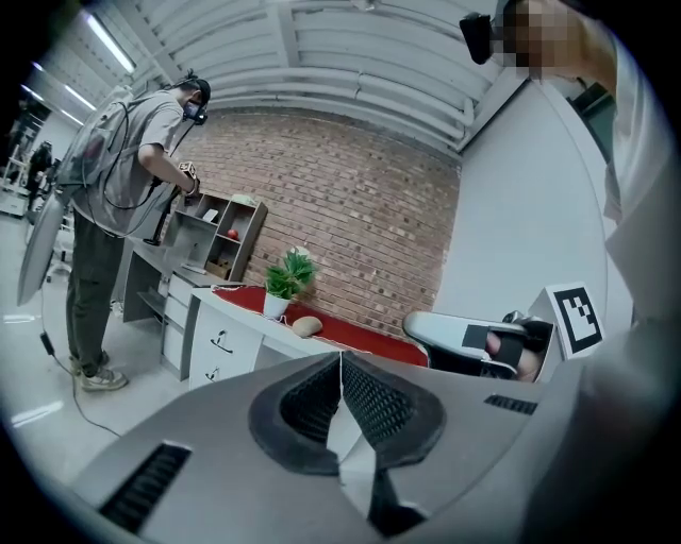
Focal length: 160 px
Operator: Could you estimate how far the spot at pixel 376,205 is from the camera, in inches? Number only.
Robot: 46.0
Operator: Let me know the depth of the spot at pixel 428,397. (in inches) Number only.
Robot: 2.0
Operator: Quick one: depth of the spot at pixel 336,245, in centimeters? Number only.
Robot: 114.5
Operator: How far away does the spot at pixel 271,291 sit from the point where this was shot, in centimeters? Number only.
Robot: 60.7
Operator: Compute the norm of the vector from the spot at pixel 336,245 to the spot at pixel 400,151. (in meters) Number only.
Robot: 1.082
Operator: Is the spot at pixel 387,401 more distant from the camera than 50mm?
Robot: Yes.
